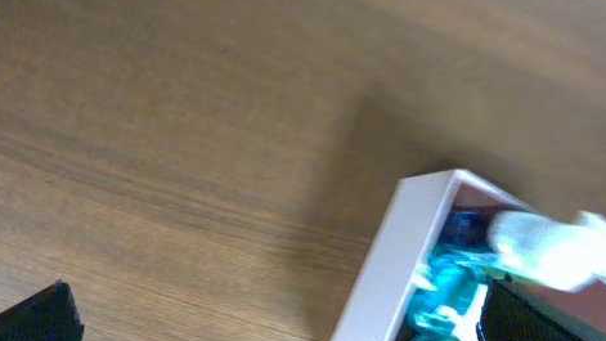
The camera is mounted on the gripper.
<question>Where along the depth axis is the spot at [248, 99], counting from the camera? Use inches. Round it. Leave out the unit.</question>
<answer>15</answer>
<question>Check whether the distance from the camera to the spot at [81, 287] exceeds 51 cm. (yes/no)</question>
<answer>No</answer>
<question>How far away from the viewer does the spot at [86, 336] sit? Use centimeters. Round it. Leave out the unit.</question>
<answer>33</answer>
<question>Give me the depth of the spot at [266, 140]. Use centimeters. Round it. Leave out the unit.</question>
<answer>39</answer>
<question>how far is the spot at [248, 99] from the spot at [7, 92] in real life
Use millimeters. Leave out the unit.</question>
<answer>207</answer>
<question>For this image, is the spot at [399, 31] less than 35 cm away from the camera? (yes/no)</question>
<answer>No</answer>
